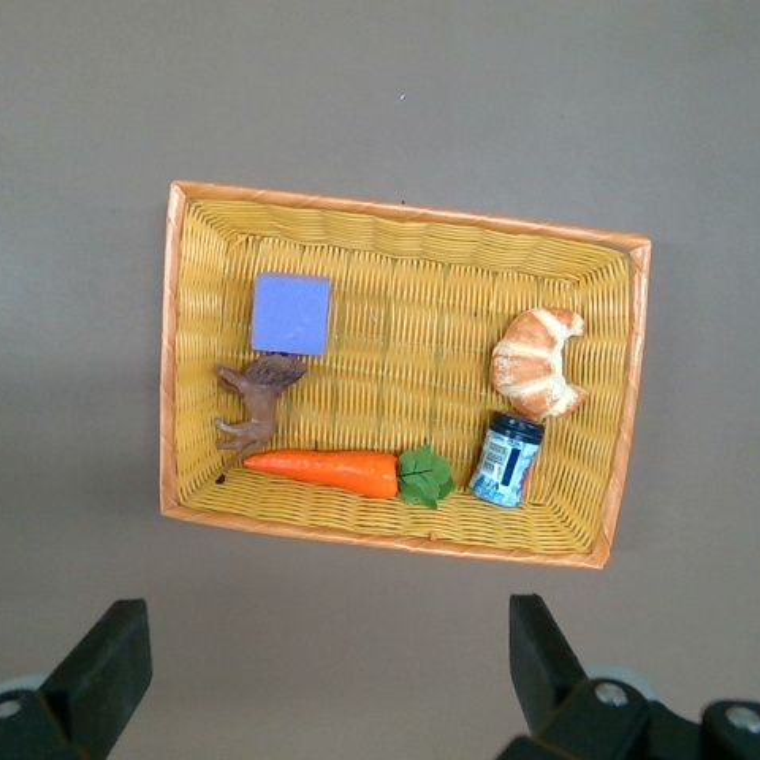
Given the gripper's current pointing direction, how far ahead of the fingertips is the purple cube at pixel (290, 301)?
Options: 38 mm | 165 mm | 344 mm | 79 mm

344 mm

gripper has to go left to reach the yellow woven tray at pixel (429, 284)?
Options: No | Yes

No

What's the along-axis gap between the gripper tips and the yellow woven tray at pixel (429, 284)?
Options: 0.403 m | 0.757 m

0.403 m

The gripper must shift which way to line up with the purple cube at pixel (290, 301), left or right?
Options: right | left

left

